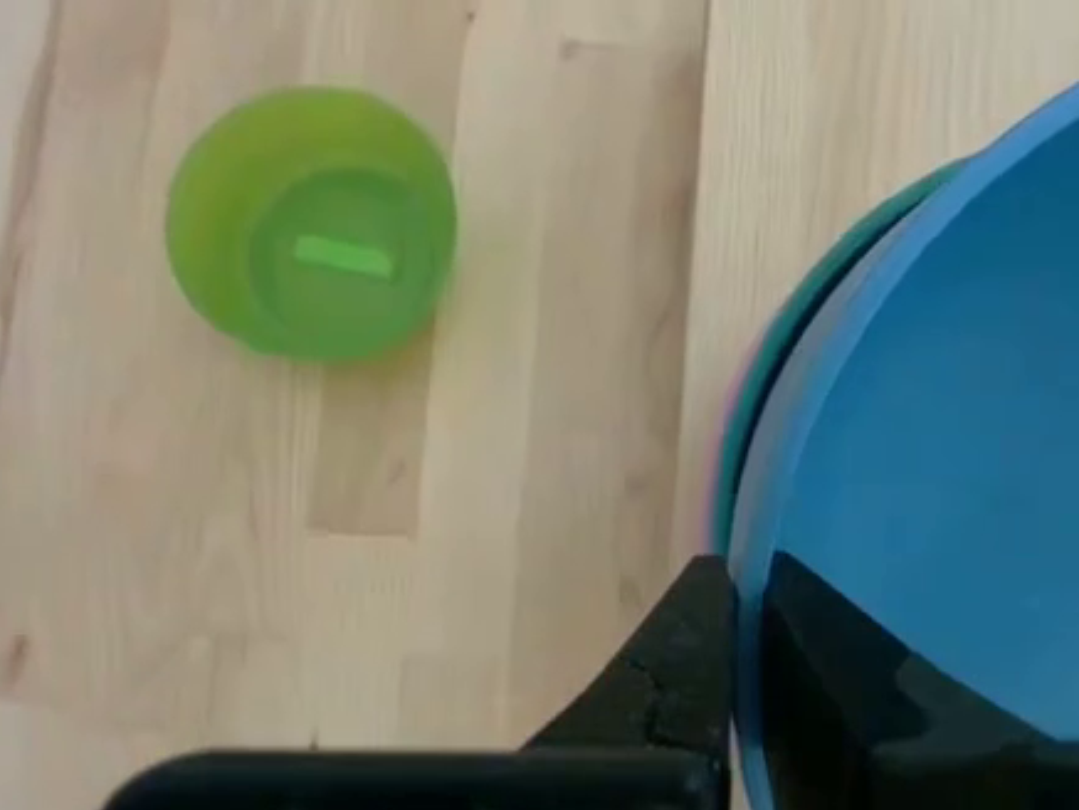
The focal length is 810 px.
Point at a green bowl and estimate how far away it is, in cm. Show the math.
Pixel: (312, 218)
Edge pixels: (293, 354), (330, 90)
Span in pixels = √((330 - 293)² + (354 - 90)²) = 267 px
Real span ≈ 11.4 cm
Distance = focal length · real span / span in pixels = 810 · 11.4 / 267 = 34.6 cm
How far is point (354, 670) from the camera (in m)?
0.352
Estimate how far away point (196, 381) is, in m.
0.361
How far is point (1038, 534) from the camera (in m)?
0.147
